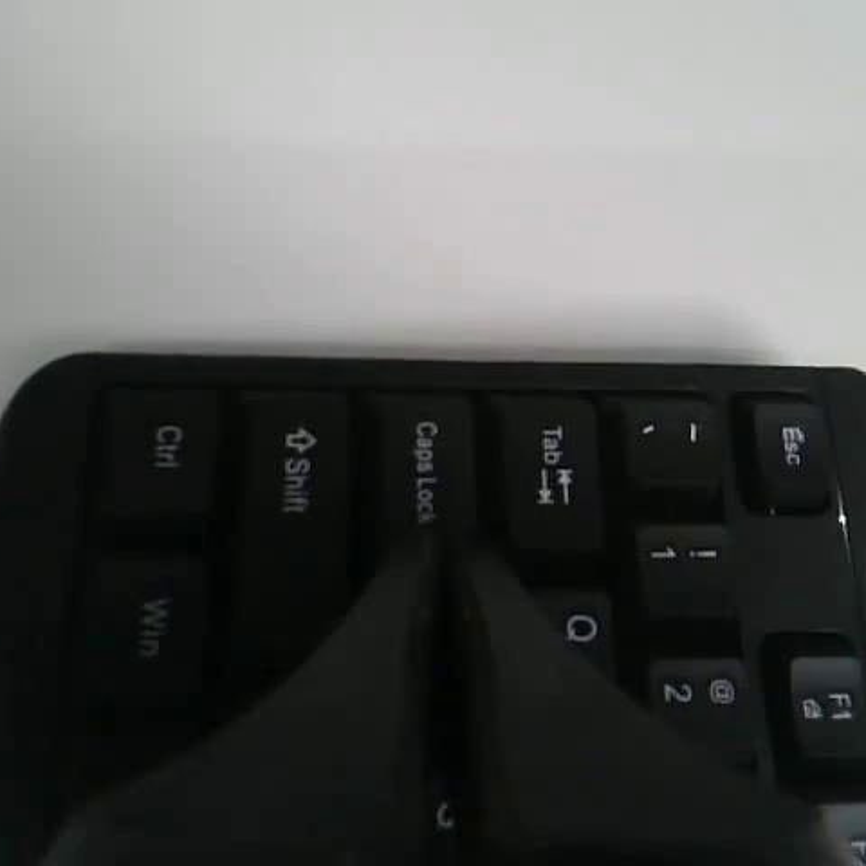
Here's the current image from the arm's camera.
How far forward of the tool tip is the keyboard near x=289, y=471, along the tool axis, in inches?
0.6 inches.
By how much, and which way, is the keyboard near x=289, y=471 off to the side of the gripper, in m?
Left by 0.022 meters.
